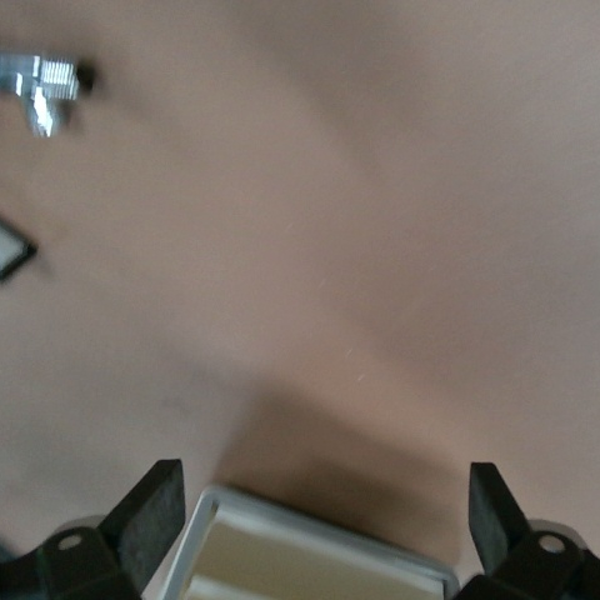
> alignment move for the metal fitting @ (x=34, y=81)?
Slide 149 mm left and 165 mm up.
